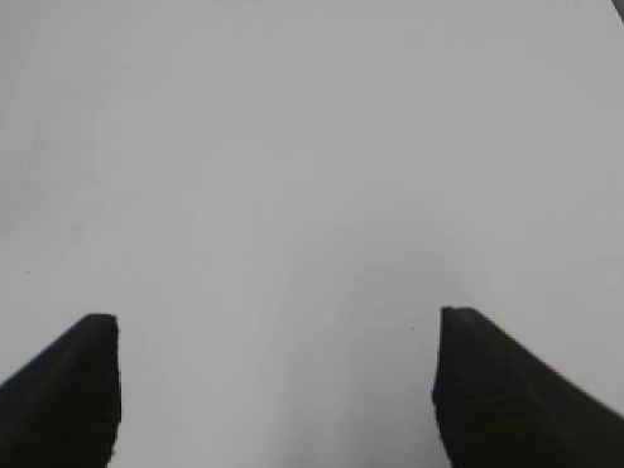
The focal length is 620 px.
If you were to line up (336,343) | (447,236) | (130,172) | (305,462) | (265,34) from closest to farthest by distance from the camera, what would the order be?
(305,462)
(336,343)
(447,236)
(130,172)
(265,34)

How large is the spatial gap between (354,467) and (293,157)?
0.740 feet

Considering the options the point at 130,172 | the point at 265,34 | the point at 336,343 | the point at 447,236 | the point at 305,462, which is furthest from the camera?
the point at 265,34

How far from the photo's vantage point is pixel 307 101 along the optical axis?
49.6cm

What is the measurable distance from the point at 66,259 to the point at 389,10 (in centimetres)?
34.9

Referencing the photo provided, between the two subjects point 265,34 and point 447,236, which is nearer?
point 447,236

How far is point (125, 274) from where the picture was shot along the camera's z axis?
0.410m

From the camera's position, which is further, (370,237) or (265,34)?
(265,34)

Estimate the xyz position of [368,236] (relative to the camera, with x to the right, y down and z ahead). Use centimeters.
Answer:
(3.8, 0.2, 41.8)

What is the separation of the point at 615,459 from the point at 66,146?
478 mm

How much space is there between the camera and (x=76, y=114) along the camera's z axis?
503 mm

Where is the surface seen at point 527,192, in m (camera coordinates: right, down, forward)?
(0.147, -0.029, 0.432)

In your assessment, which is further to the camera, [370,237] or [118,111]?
[118,111]

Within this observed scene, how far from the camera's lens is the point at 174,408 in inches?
14.04

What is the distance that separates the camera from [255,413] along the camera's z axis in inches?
13.89

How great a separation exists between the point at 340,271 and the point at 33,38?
379 mm

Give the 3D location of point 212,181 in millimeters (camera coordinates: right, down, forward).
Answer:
(-73, -39, 453)

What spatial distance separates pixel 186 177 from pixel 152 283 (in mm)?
92

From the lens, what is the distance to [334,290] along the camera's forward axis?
0.395m

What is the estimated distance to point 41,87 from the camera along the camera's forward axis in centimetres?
52.4

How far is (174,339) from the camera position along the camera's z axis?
381 mm

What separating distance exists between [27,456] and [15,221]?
1.327ft

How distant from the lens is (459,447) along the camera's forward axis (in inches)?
4.37
